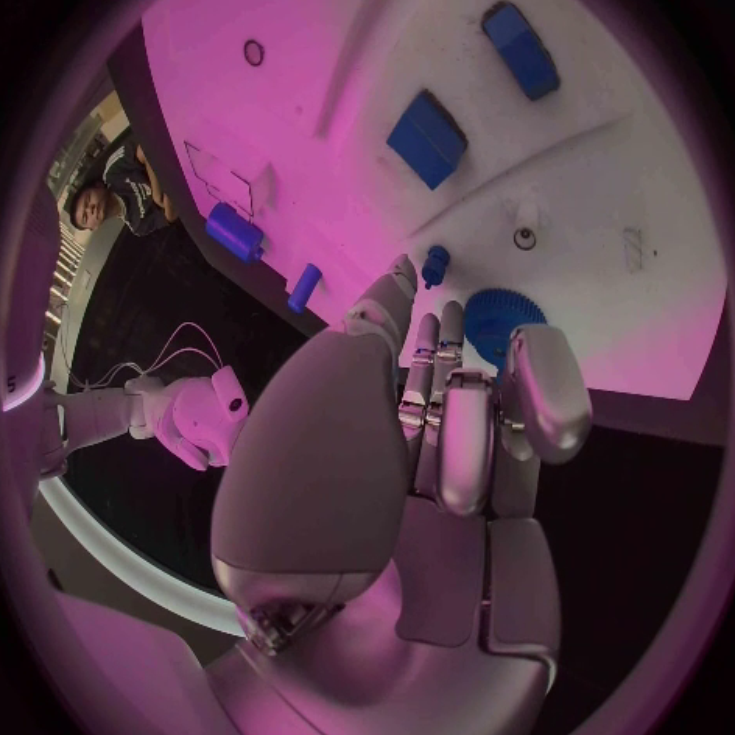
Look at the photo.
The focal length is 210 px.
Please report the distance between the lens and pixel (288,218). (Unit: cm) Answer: 15.9
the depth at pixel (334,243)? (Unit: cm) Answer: 15.9
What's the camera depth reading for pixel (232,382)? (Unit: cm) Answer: 25.2
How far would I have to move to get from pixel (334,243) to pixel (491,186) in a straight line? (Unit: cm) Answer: 12.3
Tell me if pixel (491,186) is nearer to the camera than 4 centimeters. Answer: no
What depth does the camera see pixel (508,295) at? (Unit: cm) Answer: 10.6
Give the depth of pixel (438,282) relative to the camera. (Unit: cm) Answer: 11.2
